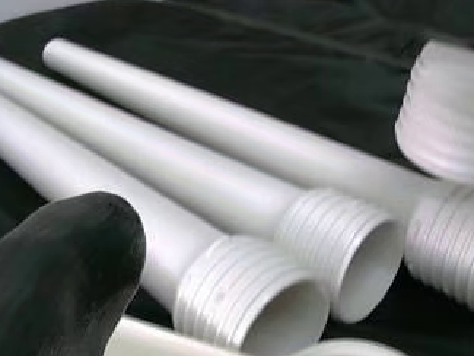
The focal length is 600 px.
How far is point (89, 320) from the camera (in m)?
0.08
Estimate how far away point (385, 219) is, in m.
0.23
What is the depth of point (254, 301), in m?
0.20
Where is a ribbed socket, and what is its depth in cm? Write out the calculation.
Location: (337, 234)
Edge pixels: (296, 200), (385, 289)
Apparent size = sqrt((385 - 296)**2 + (289 - 200)**2) = 126 px
True size ~ 5.1 cm
Depth = focal length * true size / apparent size = 600 * 5.1 / 126 = 24.3 cm
